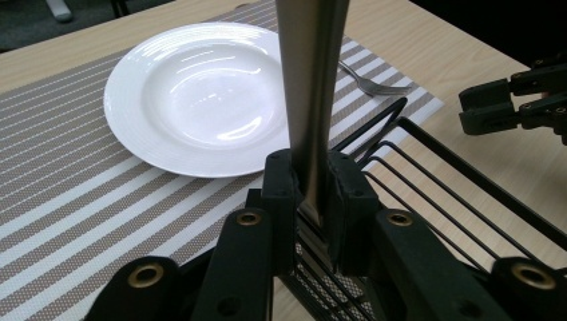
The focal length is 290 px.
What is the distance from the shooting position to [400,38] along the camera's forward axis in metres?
0.42

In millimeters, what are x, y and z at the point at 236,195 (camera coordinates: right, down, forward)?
(-42, 31, 259)

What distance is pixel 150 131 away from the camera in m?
0.26

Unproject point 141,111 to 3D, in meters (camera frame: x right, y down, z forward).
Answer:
(-0.132, -0.045, 0.267)

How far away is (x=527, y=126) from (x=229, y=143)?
25.6 centimetres

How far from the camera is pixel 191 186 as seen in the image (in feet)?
0.85

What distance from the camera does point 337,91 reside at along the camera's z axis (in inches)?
13.64

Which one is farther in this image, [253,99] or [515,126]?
[253,99]

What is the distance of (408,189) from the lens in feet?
0.92

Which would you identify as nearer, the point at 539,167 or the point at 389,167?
the point at 389,167

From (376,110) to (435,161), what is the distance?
0.09m

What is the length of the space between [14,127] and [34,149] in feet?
0.12

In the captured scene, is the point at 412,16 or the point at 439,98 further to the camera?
the point at 412,16

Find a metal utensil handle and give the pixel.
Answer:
[310,100]

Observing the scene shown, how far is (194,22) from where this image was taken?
398 millimetres

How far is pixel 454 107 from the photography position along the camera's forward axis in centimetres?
35.2

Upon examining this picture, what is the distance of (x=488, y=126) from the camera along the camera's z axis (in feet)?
0.83

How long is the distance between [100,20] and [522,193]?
1697 mm
